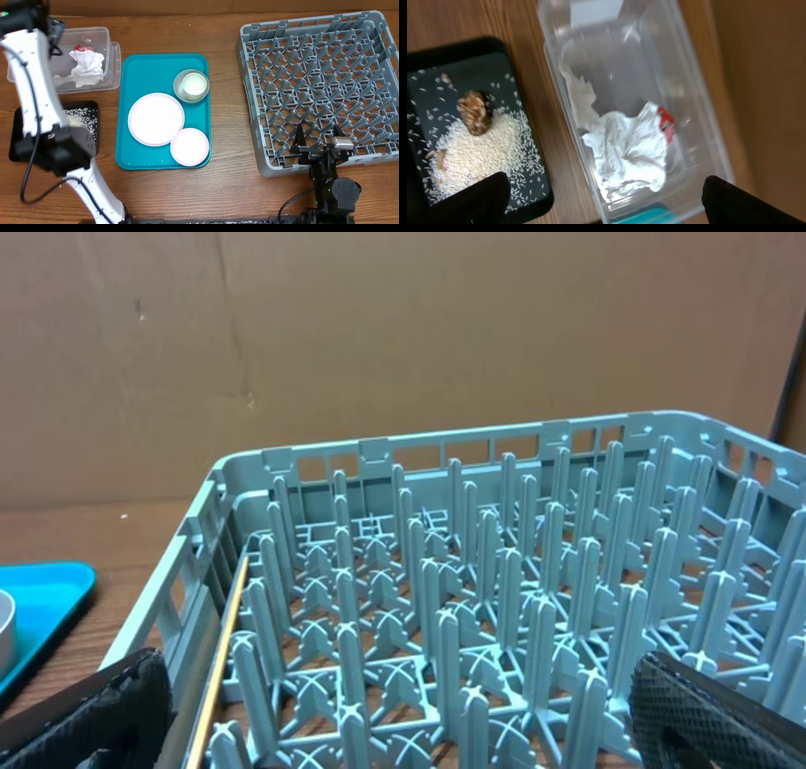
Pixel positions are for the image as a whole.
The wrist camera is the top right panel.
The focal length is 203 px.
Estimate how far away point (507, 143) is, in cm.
31.9
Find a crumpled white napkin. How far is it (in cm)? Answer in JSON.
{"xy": [628, 149], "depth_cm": 32.3}
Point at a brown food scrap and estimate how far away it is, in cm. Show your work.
Location: (474, 112)
Edges: (466, 93), (485, 132)
Size in pixels = sqrt((485 - 466)**2 + (132 - 93)**2) = 43 px
Real size ~ 6.5 cm
Depth = focal length * real size / size in pixels = 203 * 6.5 / 43 = 30.7 cm
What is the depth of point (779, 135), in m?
0.331
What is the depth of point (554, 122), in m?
0.341
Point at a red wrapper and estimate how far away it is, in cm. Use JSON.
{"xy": [665, 121], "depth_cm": 32.1}
